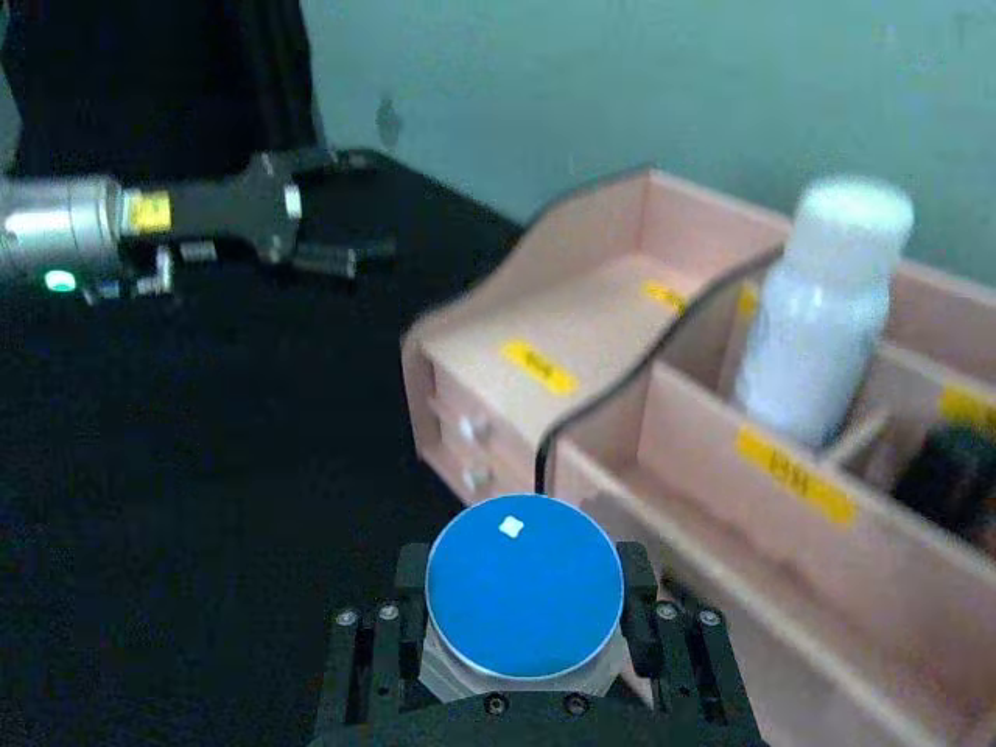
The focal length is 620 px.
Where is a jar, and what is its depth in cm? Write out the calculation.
Position in the image: (523, 589)
Edges: (425, 600), (623, 592)
Size in the image = √((623 − 425)² + (600 − 592)²) = 198 px
Actual size ≈ 4.6 cm
Depth = focal length × actual size ÷ size in the image = 620 × 4.6 ÷ 198 = 14.4 cm
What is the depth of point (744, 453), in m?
0.250
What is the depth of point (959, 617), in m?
0.201
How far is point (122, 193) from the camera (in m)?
0.342
